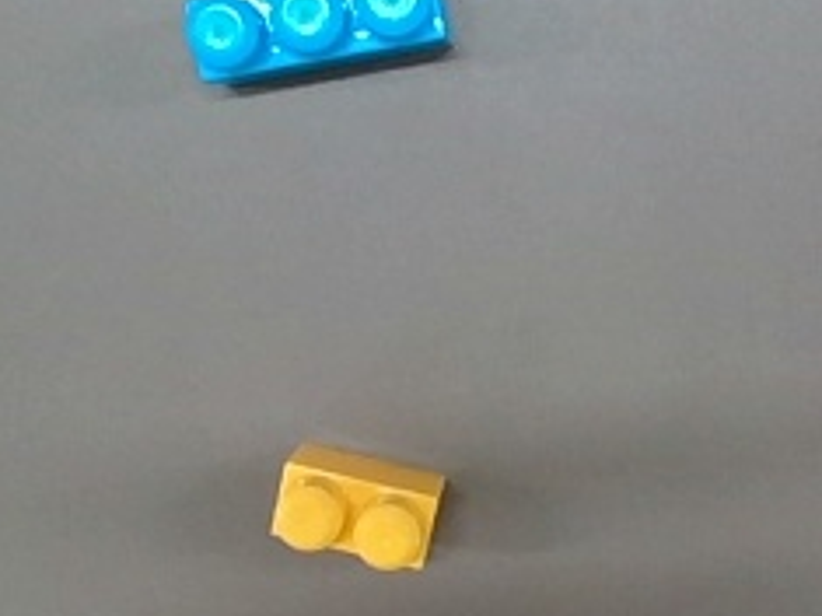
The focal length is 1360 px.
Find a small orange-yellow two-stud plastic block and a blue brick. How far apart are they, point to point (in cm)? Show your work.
Small orange-yellow two-stud plastic block: pixel (372, 509), depth ~ 53.0 cm
Blue brick: pixel (372, 12), depth ~ 49.3 cm
Offset across the image ~ 18.4 cm
Depth offset = 53.0 - 49.3 = 3.7 cm
Distance = sqrt(offset across the image**2 + depth offset**2) = sqrt(18.4**2 + 3.7**2) = 18.8 cm
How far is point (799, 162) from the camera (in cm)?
55.2
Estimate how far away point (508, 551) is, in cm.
57.9
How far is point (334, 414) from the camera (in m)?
0.568
